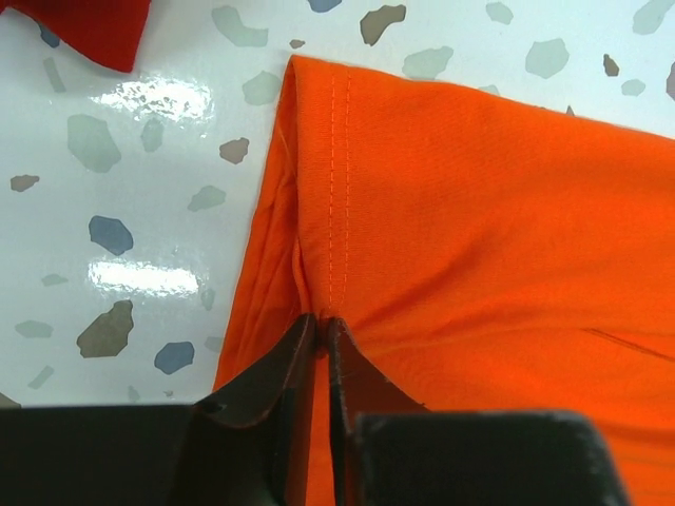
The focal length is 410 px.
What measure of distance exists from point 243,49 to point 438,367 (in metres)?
0.147

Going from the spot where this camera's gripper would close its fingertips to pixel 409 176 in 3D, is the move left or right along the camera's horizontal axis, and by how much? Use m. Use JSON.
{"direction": "right", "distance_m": 0.033}

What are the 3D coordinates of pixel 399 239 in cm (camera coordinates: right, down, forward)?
(2.2, -0.7, 16.3)

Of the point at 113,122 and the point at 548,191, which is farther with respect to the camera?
the point at 548,191

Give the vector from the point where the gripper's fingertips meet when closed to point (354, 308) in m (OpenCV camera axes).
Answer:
(0.012, -0.004, 0.014)

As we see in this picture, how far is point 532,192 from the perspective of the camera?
0.168m

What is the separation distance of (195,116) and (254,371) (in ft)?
0.310

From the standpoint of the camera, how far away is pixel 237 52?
0.460 ft

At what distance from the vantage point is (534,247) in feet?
0.566

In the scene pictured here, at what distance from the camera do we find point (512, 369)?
0.606 ft

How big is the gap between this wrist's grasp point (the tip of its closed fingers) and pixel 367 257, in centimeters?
3.2

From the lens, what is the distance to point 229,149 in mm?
146

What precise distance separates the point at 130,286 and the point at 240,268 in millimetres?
40

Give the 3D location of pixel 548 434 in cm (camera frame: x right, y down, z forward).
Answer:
(1.6, 1.4, 3.2)

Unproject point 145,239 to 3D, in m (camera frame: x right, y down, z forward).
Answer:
(-0.071, -0.006, 0.146)

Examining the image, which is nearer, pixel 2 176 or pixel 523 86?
pixel 2 176

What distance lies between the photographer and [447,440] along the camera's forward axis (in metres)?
0.032

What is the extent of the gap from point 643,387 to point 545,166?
0.410ft

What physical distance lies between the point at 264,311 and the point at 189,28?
102 millimetres

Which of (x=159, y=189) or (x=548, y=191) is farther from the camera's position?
(x=548, y=191)

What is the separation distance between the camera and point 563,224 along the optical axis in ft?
0.568

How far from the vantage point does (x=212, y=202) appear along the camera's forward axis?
0.148 metres

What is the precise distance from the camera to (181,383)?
160 mm

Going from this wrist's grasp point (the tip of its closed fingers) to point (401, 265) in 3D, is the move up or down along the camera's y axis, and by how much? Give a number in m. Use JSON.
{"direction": "up", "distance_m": 0.021}

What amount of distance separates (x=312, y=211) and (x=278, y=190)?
0.57 inches
